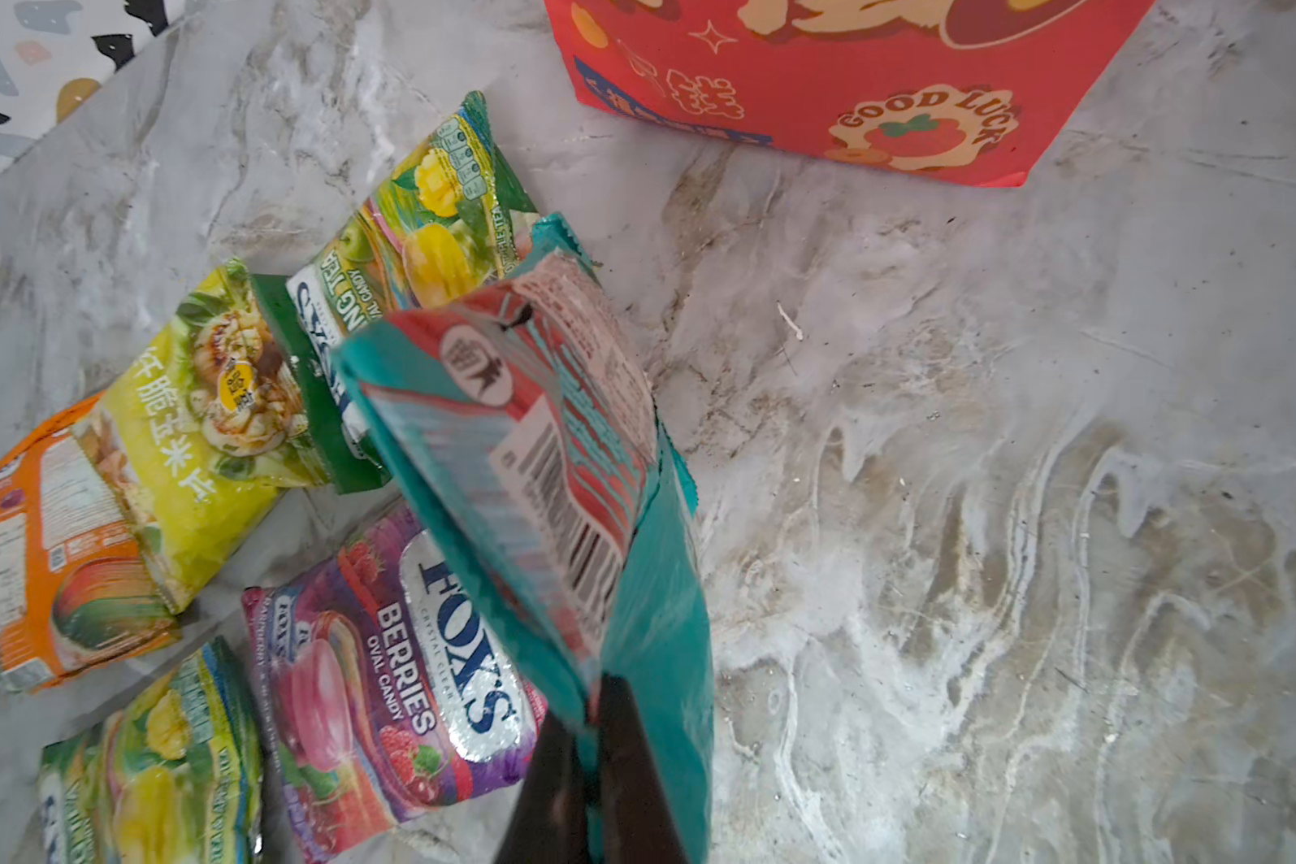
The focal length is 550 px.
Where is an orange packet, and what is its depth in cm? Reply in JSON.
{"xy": [58, 540], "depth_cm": 31.5}
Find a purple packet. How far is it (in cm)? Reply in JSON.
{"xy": [387, 674], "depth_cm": 24.3}
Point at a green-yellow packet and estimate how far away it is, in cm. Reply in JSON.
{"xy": [152, 767], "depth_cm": 28.2}
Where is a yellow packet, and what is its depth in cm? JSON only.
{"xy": [202, 430], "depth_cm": 27.4}
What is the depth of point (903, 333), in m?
0.229
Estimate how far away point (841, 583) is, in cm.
22.6
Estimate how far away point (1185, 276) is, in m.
0.203
